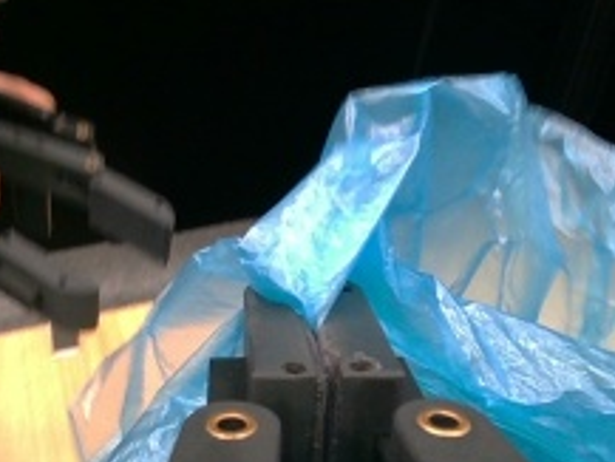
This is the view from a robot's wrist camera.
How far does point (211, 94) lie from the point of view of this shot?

4.2 feet

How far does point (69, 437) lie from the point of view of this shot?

1.3 feet

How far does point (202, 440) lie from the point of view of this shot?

0.2 feet

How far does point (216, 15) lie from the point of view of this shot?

3.9 feet

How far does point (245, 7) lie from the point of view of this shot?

4.0 feet

